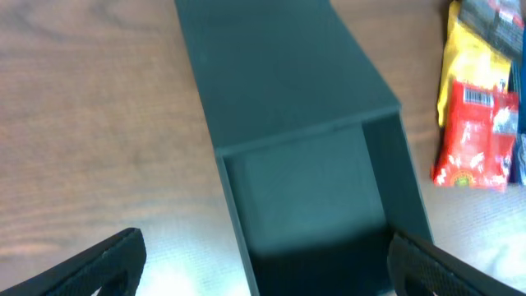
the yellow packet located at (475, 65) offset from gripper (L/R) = right 29 cm
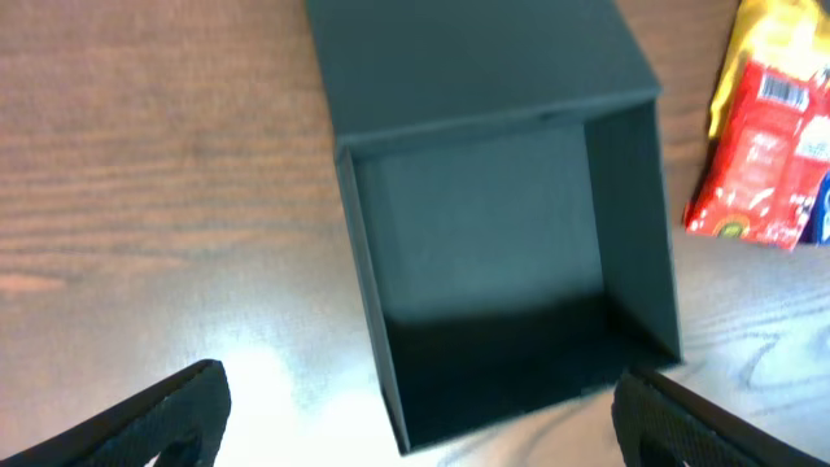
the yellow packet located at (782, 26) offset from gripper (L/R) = right 29 cm
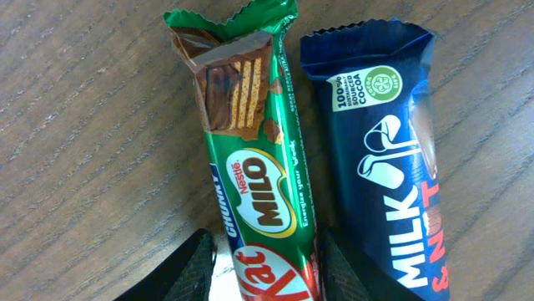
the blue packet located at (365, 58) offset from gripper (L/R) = right 3 cm
